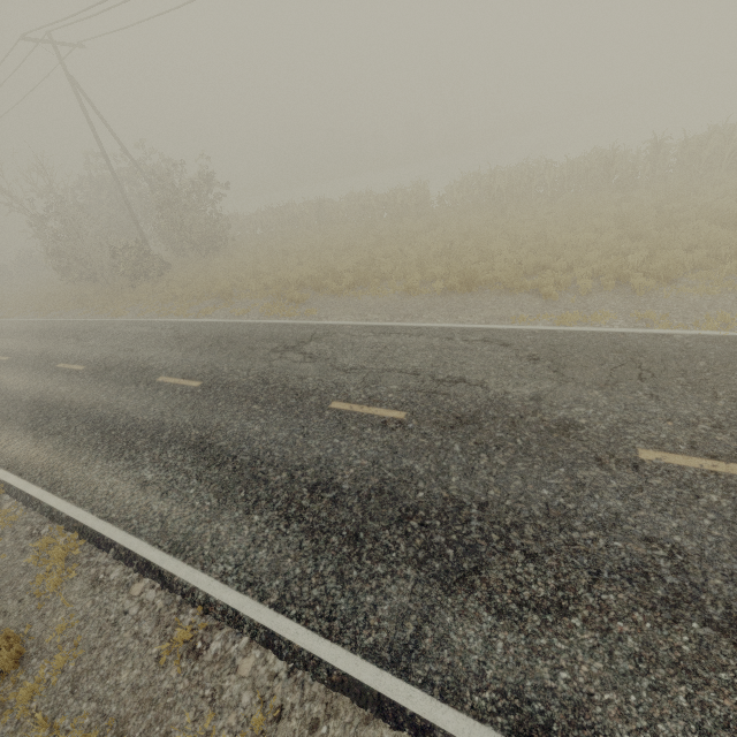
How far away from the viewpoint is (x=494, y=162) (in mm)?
33875

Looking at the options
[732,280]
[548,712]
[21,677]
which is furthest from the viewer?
[732,280]

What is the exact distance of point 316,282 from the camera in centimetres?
1411

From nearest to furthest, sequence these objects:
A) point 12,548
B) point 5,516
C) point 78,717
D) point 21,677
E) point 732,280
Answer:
1. point 78,717
2. point 21,677
3. point 12,548
4. point 5,516
5. point 732,280

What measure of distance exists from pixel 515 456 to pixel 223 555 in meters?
4.45

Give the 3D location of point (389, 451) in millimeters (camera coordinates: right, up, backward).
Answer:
(351, -1376, -6074)

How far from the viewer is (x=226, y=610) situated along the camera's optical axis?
4.66 m

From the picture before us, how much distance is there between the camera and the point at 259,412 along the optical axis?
7.84 metres

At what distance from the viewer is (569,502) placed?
15.3 ft

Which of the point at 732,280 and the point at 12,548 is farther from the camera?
the point at 732,280

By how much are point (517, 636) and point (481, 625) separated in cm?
35

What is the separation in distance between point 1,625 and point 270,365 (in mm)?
6288

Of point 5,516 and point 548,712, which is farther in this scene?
point 5,516

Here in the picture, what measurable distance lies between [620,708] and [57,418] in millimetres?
12420

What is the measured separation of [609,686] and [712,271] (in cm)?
1006

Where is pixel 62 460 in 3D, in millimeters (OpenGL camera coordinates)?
(-6754, -2022, -8141)

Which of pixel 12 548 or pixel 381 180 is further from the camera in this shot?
pixel 381 180

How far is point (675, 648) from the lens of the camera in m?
3.35

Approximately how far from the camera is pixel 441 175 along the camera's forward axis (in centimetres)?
3453

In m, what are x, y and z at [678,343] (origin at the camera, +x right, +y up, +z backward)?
(5.77, 0.46, -6.85)
